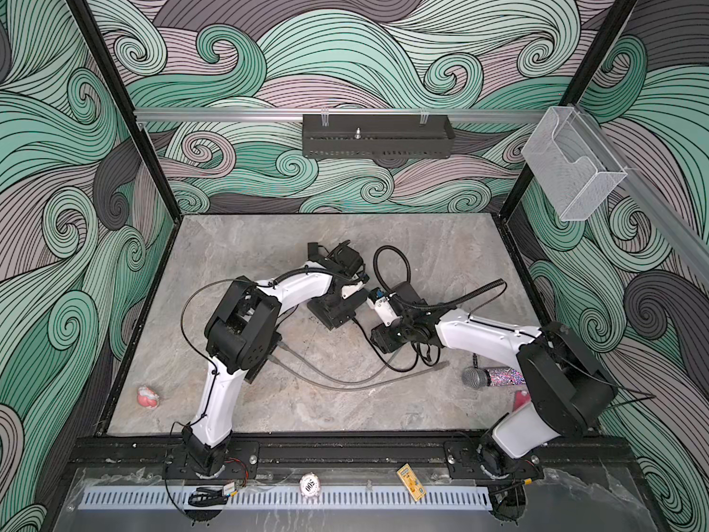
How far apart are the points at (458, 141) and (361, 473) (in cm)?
93.9
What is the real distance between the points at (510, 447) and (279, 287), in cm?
50.1
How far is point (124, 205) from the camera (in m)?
0.97
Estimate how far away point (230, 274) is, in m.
1.07
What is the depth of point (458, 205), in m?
1.28
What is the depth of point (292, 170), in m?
1.16
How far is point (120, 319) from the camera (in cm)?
95.2
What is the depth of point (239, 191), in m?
1.24
